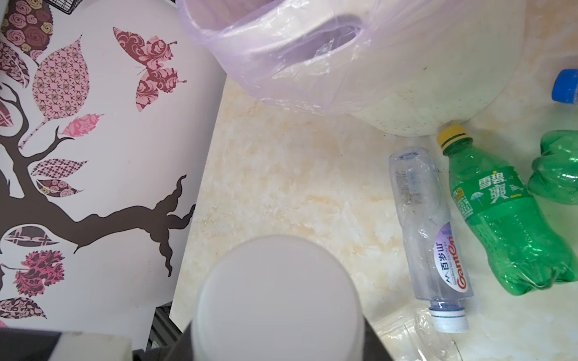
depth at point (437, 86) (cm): 25.7
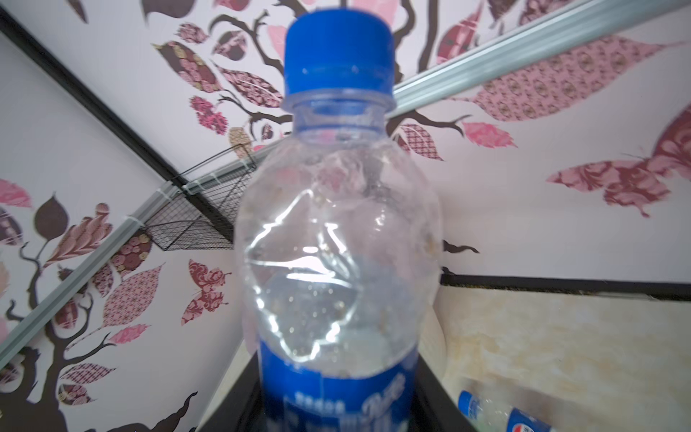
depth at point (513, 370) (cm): 39.7
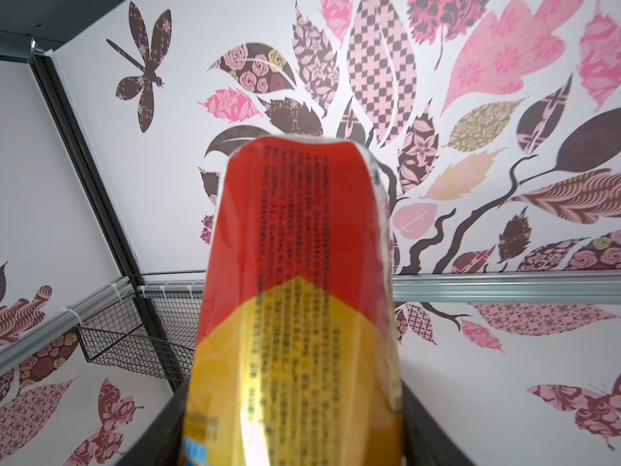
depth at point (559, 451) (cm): 49.9
